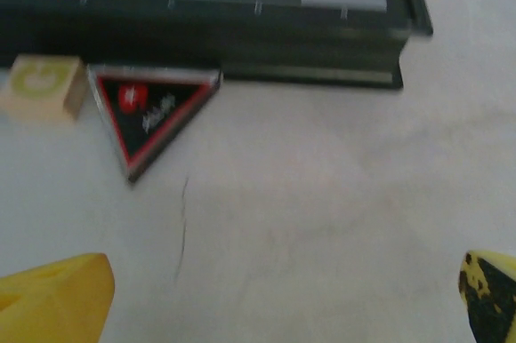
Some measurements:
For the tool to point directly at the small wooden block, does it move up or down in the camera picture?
up
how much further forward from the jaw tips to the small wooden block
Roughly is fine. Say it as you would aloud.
nine centimetres
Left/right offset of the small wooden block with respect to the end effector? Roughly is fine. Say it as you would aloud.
left by eleven centimetres
